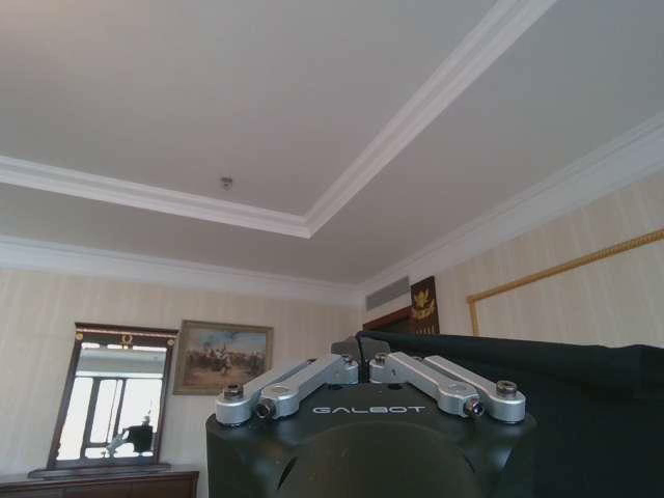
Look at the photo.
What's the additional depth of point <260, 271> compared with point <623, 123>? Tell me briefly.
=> Point <260, 271> is 1.88 m farther back.
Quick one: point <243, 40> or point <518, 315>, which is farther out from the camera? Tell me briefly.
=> Point <518, 315> is farther.
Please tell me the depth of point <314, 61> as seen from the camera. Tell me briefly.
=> Maybe 1.75 m.
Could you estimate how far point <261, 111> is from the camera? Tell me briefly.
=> Its depth is about 2.03 m.
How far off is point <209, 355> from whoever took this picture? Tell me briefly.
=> Approximately 3.48 m.
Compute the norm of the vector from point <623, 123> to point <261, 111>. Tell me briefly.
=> roughly 1.77 m
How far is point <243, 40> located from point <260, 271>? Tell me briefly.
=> Best guess: 2.46 m.
